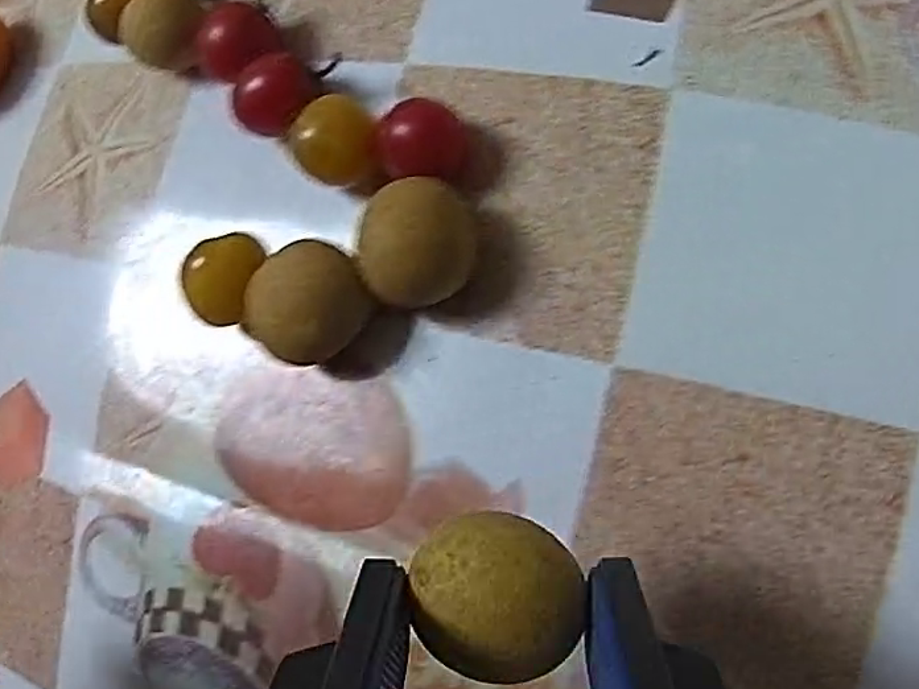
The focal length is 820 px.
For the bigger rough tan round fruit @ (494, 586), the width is 0.025 m.
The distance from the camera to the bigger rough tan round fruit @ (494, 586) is 0.111 m.
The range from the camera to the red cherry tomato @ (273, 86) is 0.180 m.
